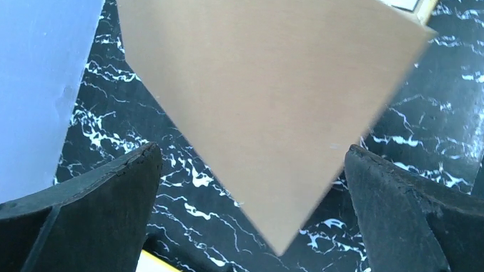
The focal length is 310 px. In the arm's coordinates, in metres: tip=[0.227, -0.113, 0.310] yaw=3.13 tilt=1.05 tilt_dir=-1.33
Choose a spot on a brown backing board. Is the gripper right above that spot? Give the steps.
Brown backing board: pixel (272, 55)
Going straight down, the gripper lands at: (307, 150)
Offset right in the picture ≈ -0.019 m
Offset up in the picture ≈ 0.073 m
Picture right, in the arm's axes = (cos(yaw), sin(yaw)) = (cos(3.13), sin(3.13)) = (-1.000, 0.012)
Picture up, in the arm's axes = (-sin(yaw), cos(yaw)) = (-0.012, -1.000)
Move = offset right · picture right + offset up · picture up = -0.019 · (-1.000, 0.012) + 0.073 · (-0.012, -1.000) = (0.018, -0.073) m
New position = tip + move = (0.227, -0.113) + (0.018, -0.073) = (0.245, -0.186) m
Distance to move = √(0.018² + (-0.073)²) = 0.075 m
Lined up (within 0.02 m)? 0.075 ≥ 0.02, so no
